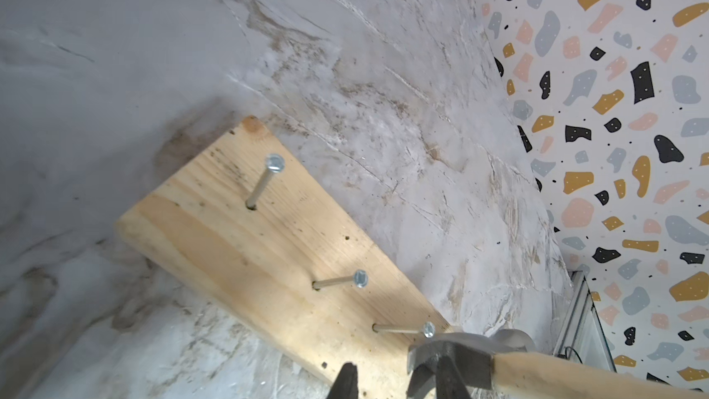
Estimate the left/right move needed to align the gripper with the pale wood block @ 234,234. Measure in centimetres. 7.2 centimetres left
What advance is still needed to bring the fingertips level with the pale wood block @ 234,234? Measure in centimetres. approx. 5.3 centimetres
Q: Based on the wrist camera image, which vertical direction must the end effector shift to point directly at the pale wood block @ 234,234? up
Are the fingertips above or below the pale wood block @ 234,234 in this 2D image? below
